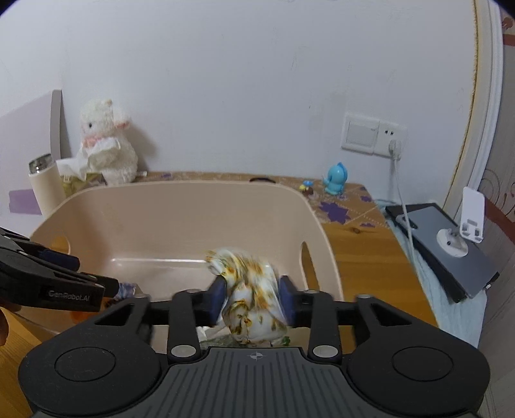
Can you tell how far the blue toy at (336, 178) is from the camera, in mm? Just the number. 484
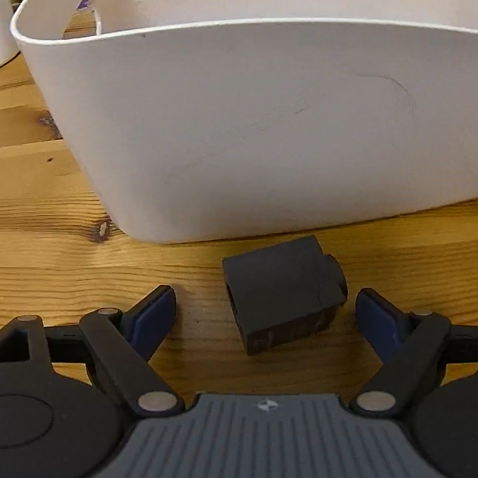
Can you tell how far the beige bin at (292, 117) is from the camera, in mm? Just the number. 108
